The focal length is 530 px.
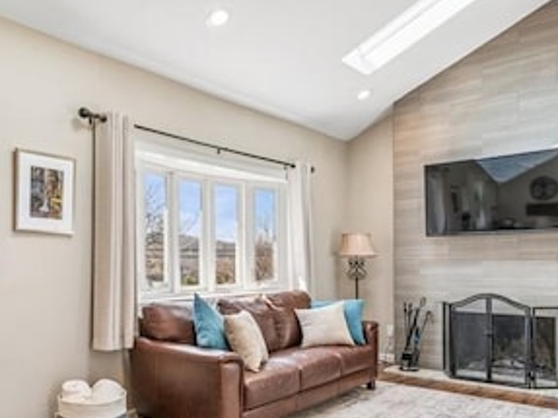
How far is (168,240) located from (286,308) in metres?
1.17

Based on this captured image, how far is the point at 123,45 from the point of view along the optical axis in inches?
140

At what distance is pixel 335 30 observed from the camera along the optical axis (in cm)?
432

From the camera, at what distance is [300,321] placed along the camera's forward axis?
444 cm

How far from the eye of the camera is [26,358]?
113 inches

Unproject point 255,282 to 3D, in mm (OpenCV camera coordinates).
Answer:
(-253, 729, 5086)

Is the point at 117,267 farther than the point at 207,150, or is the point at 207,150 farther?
the point at 207,150

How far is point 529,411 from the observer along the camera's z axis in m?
4.14

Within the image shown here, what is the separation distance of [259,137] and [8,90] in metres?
2.50

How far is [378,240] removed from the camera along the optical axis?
6.14 metres

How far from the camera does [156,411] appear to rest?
3.26 m

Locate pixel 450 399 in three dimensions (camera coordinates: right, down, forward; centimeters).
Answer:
(136, 157, 441)

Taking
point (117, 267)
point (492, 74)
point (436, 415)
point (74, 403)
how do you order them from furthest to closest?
point (492, 74)
point (436, 415)
point (117, 267)
point (74, 403)

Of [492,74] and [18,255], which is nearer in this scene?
[18,255]

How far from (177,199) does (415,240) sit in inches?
106

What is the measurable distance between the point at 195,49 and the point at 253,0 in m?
0.52

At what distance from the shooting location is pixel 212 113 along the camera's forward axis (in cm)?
451

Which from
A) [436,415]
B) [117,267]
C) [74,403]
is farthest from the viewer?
[436,415]

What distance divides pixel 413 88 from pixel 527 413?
329 centimetres

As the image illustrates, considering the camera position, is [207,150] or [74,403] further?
[207,150]

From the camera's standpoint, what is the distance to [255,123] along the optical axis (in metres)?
5.03

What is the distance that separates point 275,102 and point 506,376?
3.34 m

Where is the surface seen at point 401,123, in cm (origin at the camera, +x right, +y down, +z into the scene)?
(123, -86, 599)
